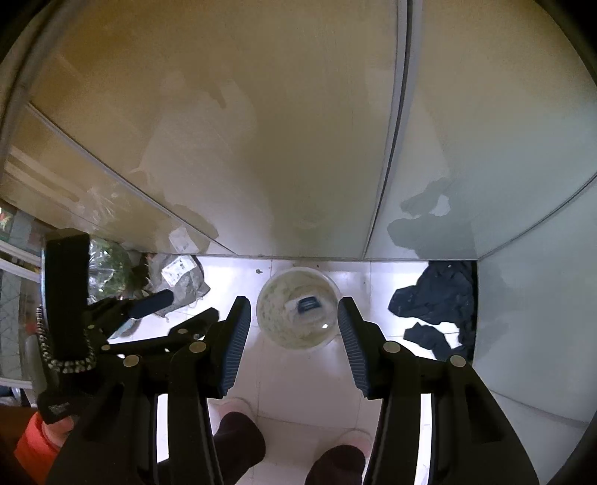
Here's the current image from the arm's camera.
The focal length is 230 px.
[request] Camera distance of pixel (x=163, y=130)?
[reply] That's 15.6 centimetres.
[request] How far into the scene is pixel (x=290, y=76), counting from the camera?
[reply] About 11.1 centimetres.
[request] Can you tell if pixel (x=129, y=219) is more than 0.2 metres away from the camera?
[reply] yes
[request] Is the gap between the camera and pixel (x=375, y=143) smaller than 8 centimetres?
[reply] no
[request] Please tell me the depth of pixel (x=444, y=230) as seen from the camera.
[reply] Estimated at 32.5 centimetres.
